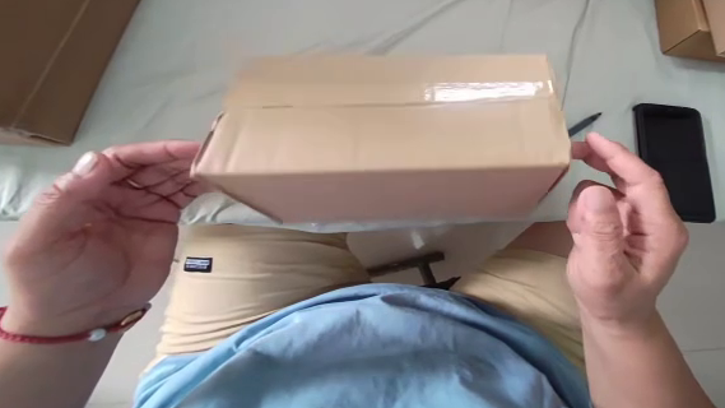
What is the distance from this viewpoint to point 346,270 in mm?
526

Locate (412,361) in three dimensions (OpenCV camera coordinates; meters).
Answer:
(0.043, 0.152, 0.356)

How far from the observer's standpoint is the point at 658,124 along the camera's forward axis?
36.9 centimetres

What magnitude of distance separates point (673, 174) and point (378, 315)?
1.127 ft

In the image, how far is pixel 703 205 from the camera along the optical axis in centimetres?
36.5

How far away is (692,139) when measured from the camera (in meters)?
0.366

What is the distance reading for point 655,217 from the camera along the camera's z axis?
0.662 feet

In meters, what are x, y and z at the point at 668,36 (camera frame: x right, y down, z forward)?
(0.359, -0.253, 0.369)

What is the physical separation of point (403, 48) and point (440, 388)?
1.245ft

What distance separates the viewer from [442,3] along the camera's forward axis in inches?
15.48

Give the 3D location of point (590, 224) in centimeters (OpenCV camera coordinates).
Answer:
(11.8, 1.7, 20.2)

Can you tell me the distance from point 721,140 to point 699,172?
69 mm

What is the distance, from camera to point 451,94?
0.748 ft

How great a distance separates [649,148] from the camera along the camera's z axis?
1.224 feet

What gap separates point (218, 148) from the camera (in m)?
0.242

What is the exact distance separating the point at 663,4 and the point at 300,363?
0.612 metres
